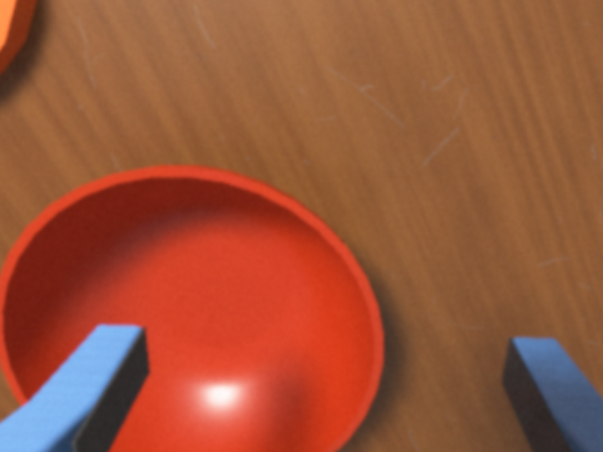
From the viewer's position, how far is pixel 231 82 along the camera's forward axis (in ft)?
0.61

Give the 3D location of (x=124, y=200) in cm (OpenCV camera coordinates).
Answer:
(-6.0, -0.9, 18.3)

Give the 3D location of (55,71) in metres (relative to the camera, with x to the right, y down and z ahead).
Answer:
(-0.086, -0.055, 0.188)

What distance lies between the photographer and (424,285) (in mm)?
212

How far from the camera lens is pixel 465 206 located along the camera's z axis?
7.81 inches

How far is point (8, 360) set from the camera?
0.601ft

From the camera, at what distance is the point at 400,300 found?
21.6 centimetres

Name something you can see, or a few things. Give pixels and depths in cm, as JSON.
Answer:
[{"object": "bowl", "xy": [213, 318], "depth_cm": 21.9}]

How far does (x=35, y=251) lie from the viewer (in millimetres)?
176

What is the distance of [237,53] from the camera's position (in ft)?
0.60

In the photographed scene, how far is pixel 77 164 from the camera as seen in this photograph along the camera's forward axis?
20.1 cm
